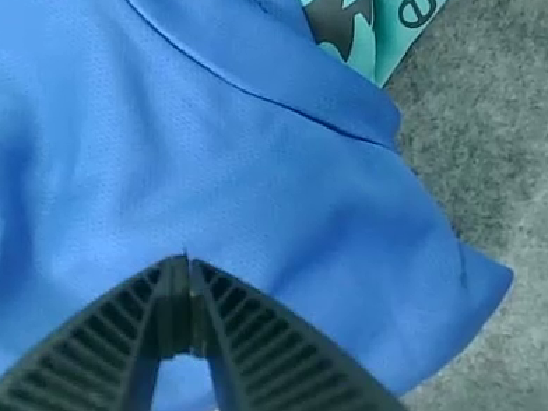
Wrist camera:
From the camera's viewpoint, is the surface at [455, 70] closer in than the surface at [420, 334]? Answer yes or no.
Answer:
no
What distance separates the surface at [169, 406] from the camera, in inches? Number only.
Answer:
6.5
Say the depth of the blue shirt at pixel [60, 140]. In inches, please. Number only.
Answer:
6.4
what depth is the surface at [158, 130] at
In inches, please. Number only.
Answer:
6.3
